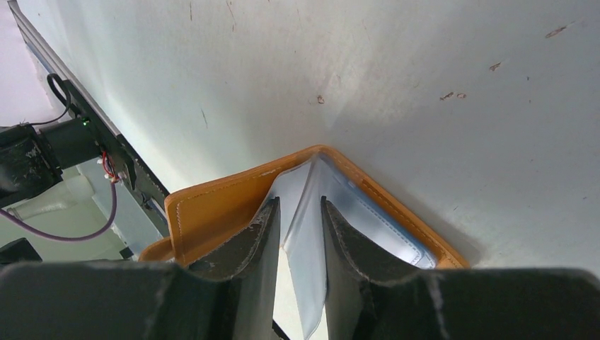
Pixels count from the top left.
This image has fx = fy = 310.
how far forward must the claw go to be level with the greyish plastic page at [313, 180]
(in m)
0.012 m.
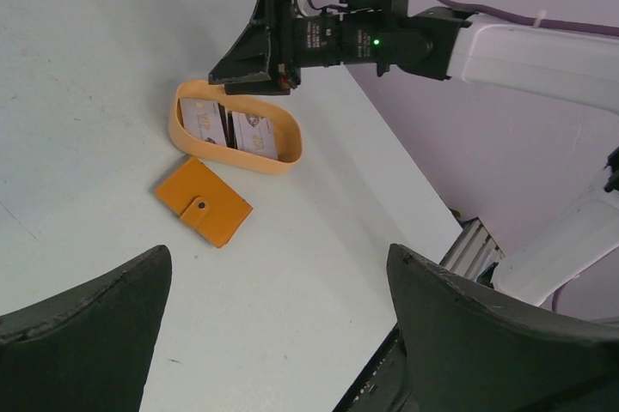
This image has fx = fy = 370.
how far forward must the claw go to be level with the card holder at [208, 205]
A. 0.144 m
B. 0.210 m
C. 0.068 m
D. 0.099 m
B. 0.210 m
